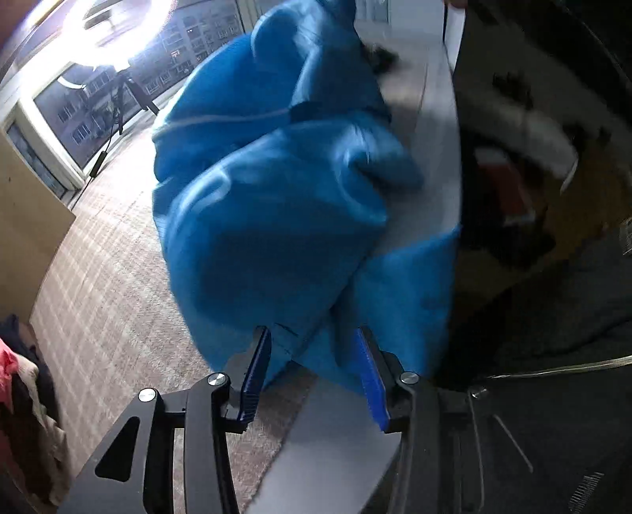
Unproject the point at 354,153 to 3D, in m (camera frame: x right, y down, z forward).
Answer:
(0.032, -0.088, 0.174)

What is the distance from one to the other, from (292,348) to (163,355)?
0.12 m

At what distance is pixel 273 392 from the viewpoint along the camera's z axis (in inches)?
6.15

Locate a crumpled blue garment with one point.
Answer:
(276,206)

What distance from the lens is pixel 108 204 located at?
0.29 metres

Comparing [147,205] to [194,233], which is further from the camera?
[147,205]

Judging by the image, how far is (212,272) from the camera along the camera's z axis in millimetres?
139

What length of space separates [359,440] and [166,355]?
6.73 inches

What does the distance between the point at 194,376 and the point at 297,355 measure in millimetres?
91

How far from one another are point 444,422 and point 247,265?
5.19 inches

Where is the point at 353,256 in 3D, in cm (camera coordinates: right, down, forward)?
(2.9, -0.7, 17.4)

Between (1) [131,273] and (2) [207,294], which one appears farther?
(1) [131,273]

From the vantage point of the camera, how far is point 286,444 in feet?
0.45

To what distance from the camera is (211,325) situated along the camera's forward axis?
0.14 meters

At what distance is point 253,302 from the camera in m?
0.15

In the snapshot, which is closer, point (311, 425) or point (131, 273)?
point (311, 425)

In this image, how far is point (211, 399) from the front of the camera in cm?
6.4

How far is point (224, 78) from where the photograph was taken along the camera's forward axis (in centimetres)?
21.0
